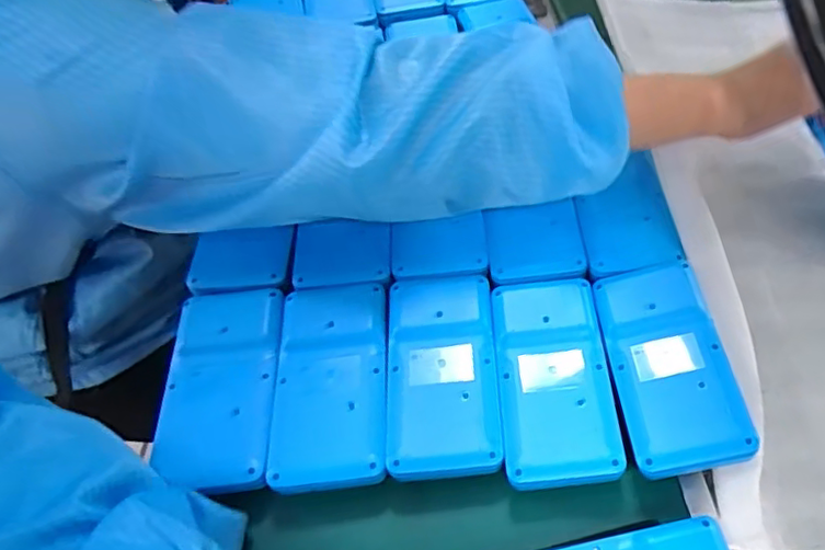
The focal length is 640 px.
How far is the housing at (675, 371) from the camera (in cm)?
40.1
